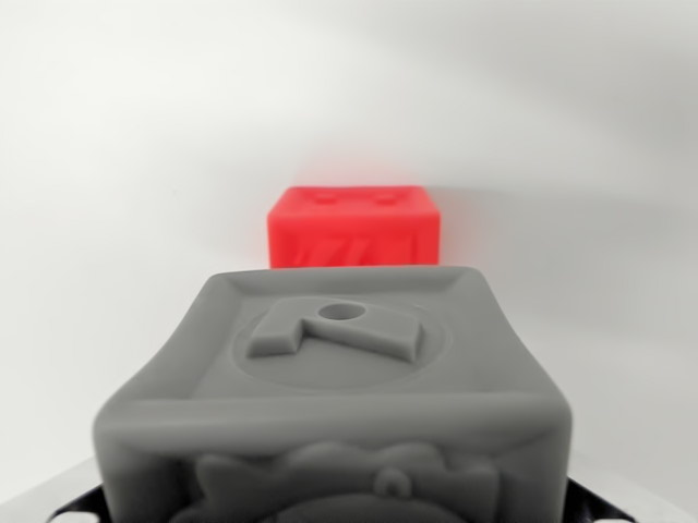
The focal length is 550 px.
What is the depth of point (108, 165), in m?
0.22
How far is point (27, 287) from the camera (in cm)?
23.5
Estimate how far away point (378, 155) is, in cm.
21.8
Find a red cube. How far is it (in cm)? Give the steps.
Pixel: (321, 226)
Opposite edges: (268, 227), (438, 224)
Size in the image = sqrt((438 - 268)^2 + (227 - 224)^2) = 170 px
Actual size: about 5.3 cm
Depth = focal length * actual size / size in the image = 550 * 5.3 / 170 = 17.1 cm
